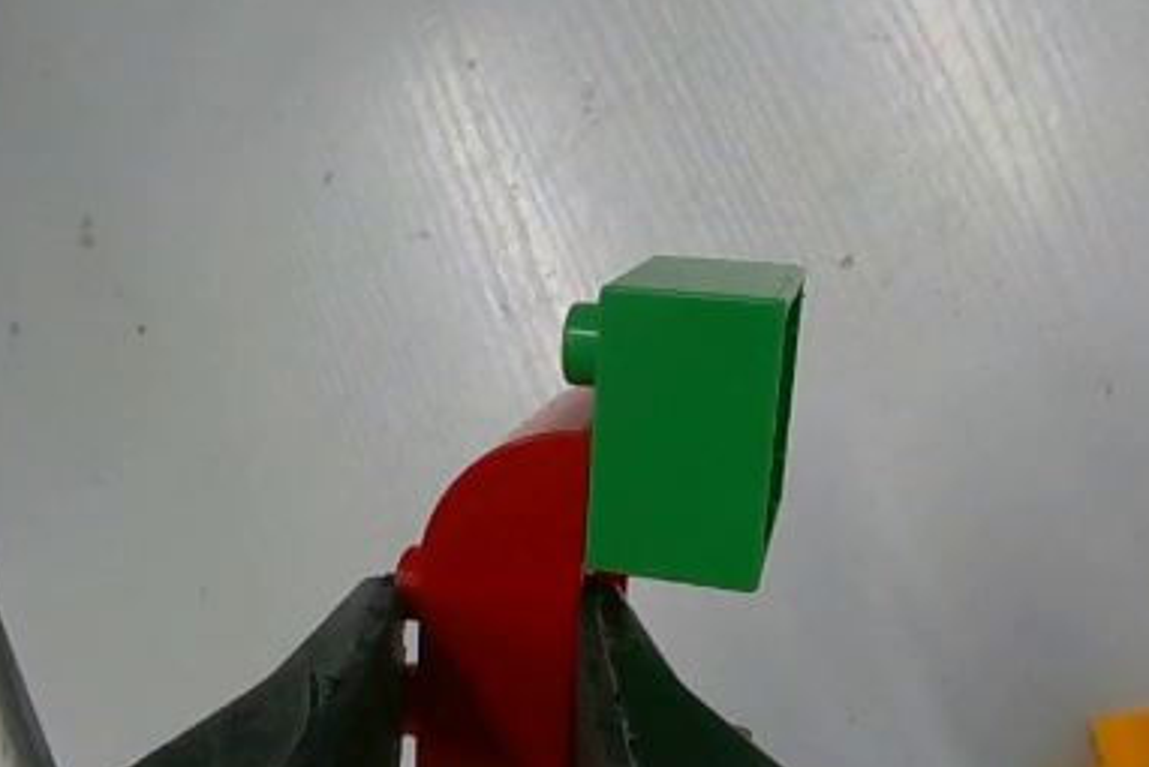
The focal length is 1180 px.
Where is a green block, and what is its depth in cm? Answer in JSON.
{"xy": [684, 347], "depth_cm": 12.1}
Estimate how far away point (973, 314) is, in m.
0.270
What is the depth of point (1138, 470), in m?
0.260
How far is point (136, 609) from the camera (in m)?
0.356
